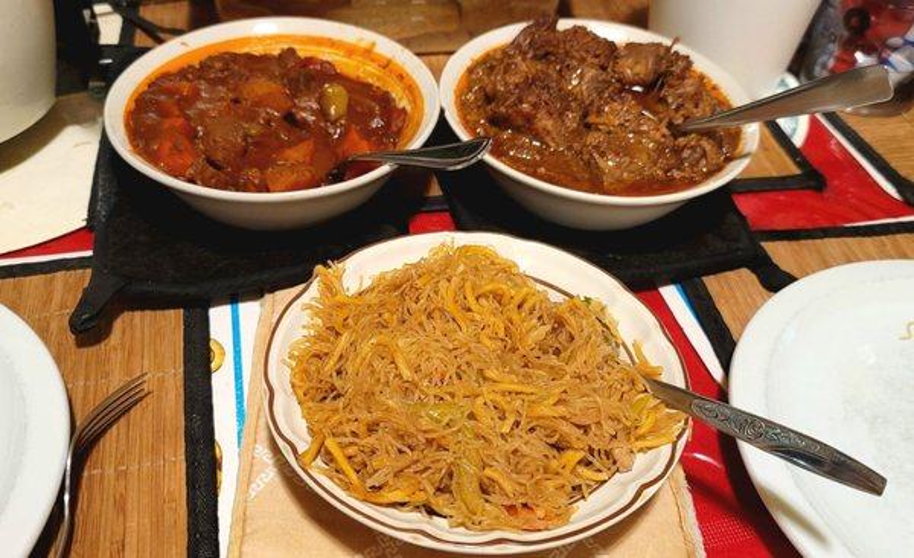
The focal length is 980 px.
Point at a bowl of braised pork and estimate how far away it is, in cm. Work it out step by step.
Position in the image: (270, 118)
Edges: (105, 127), (437, 105)
Size in pixels = √((437 − 105)² + (127 − 105)²) = 333 px
Real size ≈ 22.0 cm
Distance from the camera = focal length × real size / size in pixels = 980 × 22.0 / 333 = 64.7 cm
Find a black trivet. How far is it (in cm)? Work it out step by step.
Position in the image: (625, 249)
Edges: (448, 203), (792, 279)
Size in pixels = √((792 − 448)² + (279 − 203)²) = 352 px
Real size ≈ 23.3 cm
Distance from the camera = focal length × real size / size in pixels = 980 × 23.3 / 352 = 64.9 cm
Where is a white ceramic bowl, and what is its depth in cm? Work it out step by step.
Position in the image: (282, 200)
Edges: (108, 136), (437, 105)
Size in pixels = √((437 − 108)² + (136 − 105)²) = 330 px
Real size ≈ 20.2 cm
Distance from the camera = focal length × real size / size in pixels = 980 × 20.2 / 330 = 60.0 cm
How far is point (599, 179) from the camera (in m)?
0.630
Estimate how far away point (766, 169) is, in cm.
73.8
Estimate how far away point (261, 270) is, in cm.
59.5
